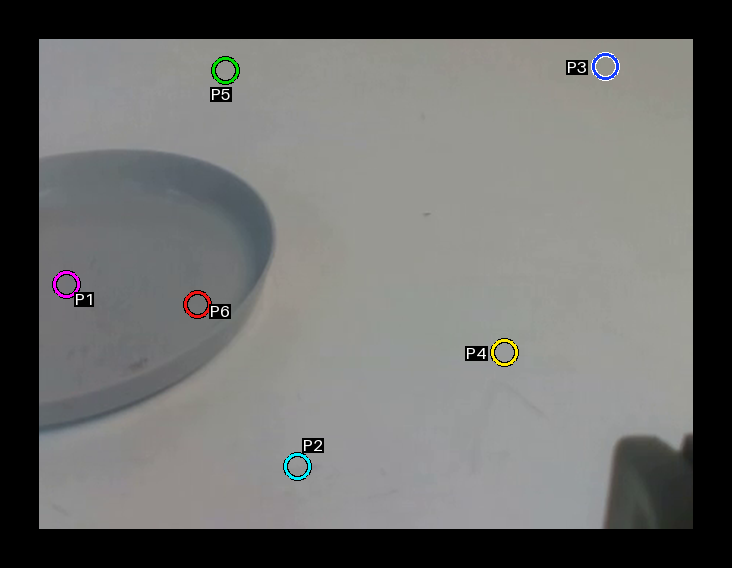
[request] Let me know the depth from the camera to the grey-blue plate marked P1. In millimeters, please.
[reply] 394mm
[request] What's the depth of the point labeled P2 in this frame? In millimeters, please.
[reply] 309mm
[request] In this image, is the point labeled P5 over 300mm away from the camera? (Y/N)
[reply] Y
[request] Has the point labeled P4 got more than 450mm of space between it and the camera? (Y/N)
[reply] N
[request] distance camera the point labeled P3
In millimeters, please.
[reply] 574mm
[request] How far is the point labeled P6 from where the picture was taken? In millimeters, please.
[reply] 379mm
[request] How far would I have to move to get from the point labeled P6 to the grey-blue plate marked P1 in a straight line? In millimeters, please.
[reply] 64mm
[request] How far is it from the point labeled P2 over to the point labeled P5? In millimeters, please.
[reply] 358mm
